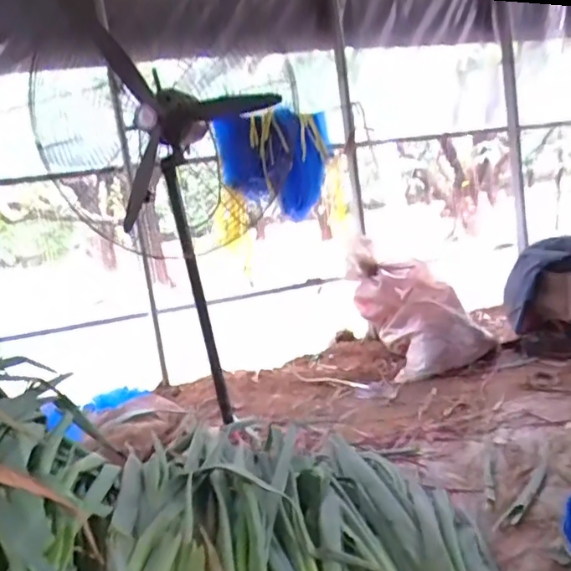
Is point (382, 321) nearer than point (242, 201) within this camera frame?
No

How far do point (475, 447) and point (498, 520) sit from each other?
33.6cm

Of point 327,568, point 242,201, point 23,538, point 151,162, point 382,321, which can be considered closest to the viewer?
point 23,538

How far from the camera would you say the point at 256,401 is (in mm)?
2194

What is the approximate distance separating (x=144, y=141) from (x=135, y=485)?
3.341 feet

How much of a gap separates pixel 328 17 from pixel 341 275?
112.3 cm

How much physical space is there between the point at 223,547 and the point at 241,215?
1.94 meters

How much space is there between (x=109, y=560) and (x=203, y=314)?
1159 millimetres

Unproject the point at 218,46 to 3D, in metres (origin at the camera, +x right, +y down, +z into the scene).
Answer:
(-0.288, -1.033, 2.458)

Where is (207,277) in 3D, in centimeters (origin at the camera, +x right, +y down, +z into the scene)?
(-36.6, -3.7, 265.8)

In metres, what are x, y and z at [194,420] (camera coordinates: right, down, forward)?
(-0.334, 0.498, 2.093)

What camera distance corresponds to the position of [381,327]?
2.84 metres

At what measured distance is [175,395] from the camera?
235.1 cm

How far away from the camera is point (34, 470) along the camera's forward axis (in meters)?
0.74

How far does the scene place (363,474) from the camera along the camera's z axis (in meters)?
1.10

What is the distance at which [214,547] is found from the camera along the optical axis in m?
0.73

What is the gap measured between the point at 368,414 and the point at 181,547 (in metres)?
1.47

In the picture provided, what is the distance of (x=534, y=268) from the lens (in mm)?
2706

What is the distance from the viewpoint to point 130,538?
72.0 centimetres

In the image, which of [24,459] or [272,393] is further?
[272,393]

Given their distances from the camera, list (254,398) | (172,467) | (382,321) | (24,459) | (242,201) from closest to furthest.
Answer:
(24,459)
(172,467)
(254,398)
(242,201)
(382,321)

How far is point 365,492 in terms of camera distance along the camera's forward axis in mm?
1051

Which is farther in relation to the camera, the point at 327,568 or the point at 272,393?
the point at 272,393
